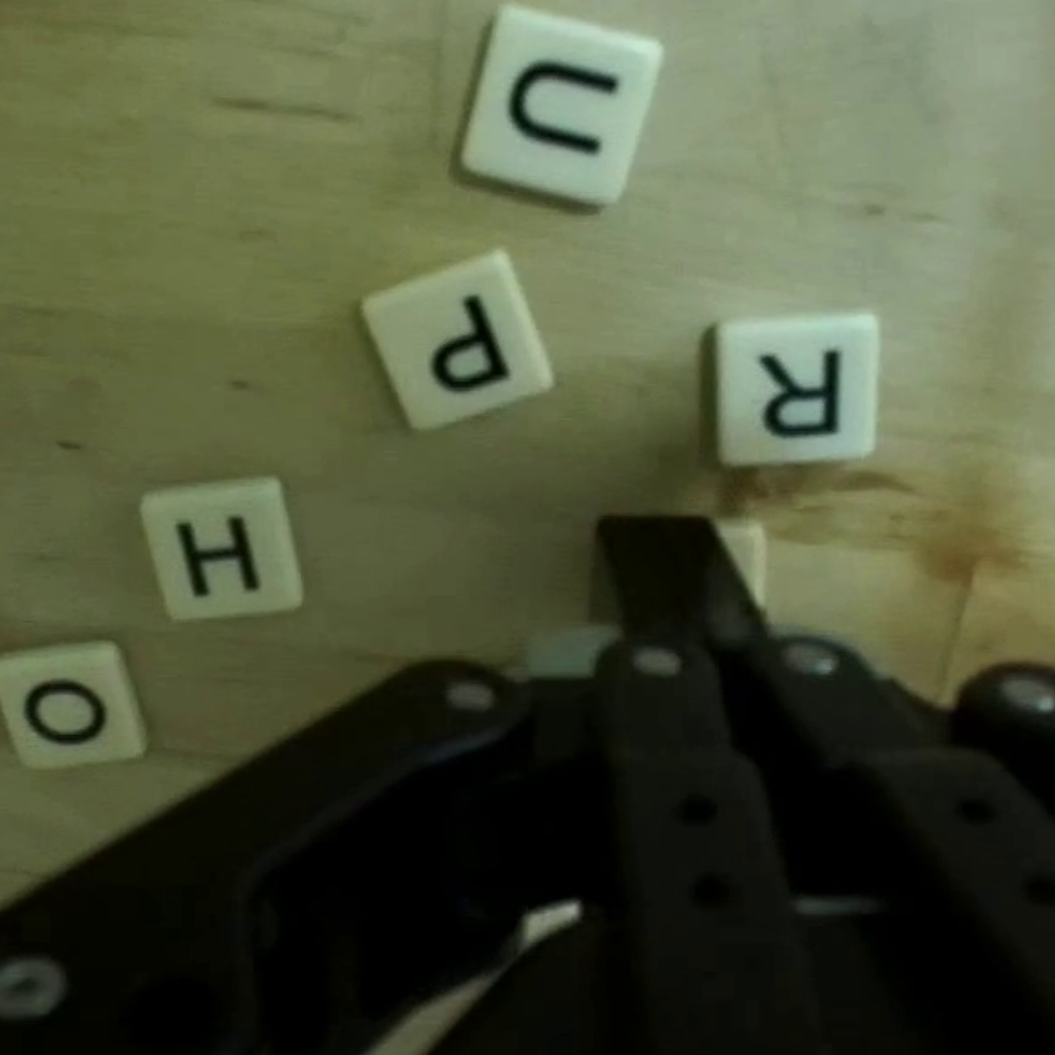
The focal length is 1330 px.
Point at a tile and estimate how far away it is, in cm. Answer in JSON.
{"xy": [563, 96], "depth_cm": 14.8}
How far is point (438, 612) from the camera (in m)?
0.182
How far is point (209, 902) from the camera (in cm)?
9.4
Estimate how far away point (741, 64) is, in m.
0.149
